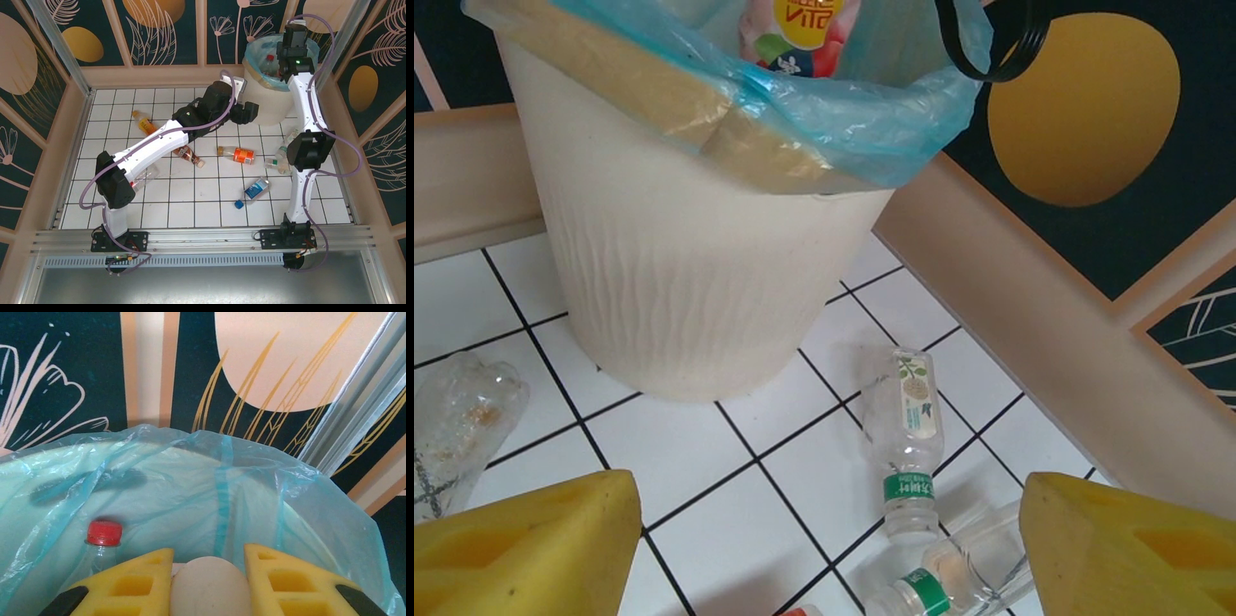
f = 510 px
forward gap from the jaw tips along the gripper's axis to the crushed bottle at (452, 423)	22 centimetres
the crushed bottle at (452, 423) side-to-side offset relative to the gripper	left: 27 centimetres
